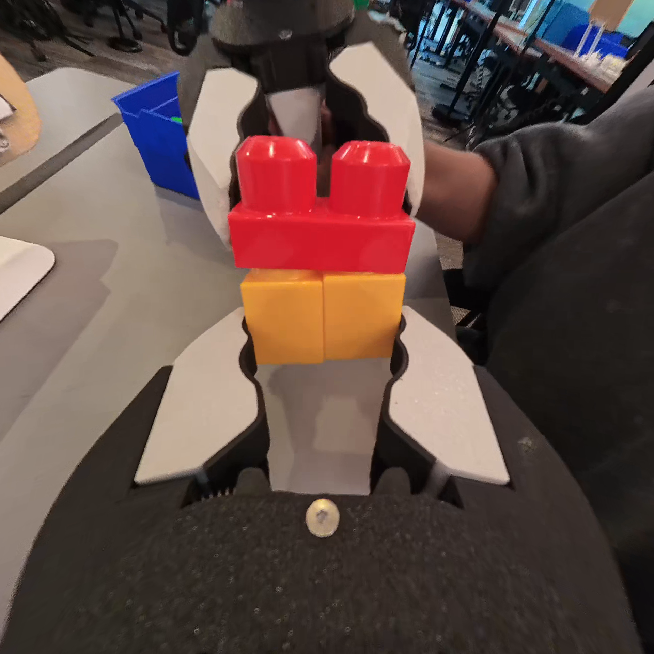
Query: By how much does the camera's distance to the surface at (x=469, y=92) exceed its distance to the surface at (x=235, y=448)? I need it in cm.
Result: 361.2 centimeters
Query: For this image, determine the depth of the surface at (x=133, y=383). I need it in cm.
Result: 25.2 centimeters
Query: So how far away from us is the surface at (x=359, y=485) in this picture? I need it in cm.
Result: 24.7 centimeters
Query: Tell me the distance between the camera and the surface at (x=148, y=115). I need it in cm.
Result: 31.9 centimeters
